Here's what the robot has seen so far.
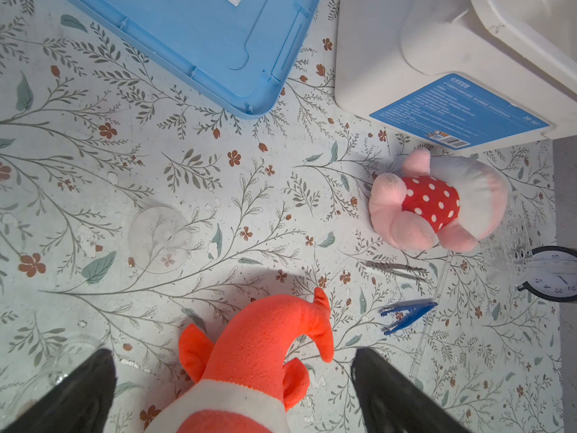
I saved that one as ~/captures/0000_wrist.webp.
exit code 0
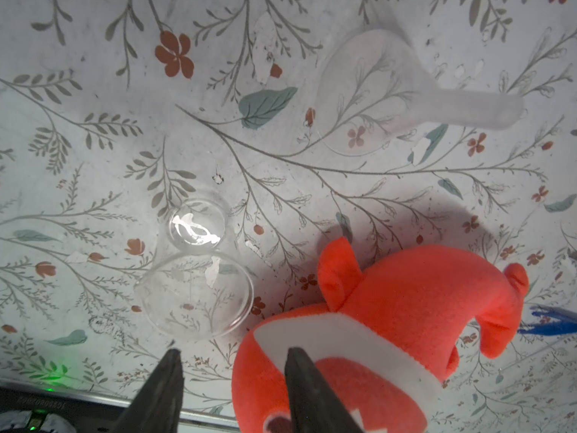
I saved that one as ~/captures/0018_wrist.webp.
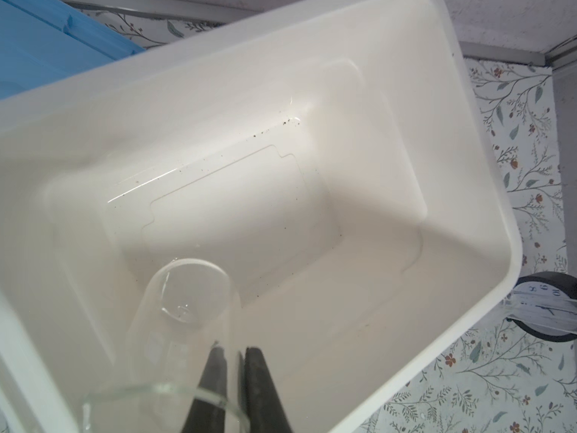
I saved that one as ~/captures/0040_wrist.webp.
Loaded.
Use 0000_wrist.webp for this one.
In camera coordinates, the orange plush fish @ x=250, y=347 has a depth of 0.21 m.
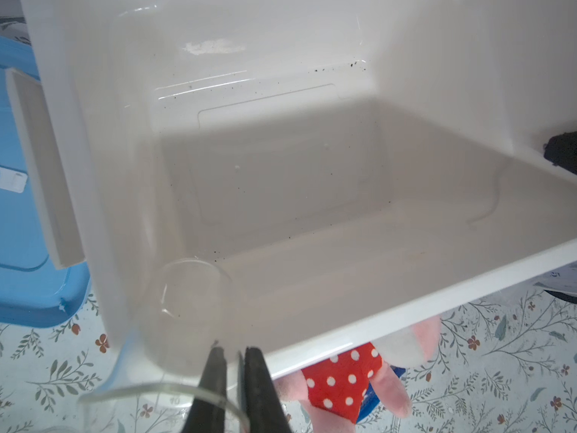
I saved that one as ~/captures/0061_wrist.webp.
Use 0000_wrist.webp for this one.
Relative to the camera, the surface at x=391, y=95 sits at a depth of 0.32 m.
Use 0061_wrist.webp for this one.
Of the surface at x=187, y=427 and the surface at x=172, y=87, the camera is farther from the surface at x=172, y=87.
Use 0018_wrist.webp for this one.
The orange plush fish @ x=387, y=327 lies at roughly 0.16 m from the camera.
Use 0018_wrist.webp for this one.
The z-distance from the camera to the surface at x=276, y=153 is 0.15 m.
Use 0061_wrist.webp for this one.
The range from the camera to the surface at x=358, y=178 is 0.34 m.
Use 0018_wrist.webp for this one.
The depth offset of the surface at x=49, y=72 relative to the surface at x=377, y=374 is -0.05 m.
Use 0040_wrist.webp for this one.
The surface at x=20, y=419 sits 0.10 m from the camera.
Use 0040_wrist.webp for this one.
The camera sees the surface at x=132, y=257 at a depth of 0.27 m.
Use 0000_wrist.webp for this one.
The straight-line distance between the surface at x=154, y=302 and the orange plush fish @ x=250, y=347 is 0.10 m.
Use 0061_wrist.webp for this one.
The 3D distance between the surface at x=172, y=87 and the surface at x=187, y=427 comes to 0.28 m.
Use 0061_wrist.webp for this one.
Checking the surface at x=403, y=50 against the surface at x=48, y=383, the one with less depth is the surface at x=48, y=383.
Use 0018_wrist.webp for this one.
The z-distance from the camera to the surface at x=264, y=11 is 0.12 m.
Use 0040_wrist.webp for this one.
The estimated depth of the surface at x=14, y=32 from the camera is 0.23 m.
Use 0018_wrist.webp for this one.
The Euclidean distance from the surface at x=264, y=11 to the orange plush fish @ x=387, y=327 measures 0.17 m.
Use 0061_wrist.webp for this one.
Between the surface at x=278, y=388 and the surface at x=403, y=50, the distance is 0.36 m.
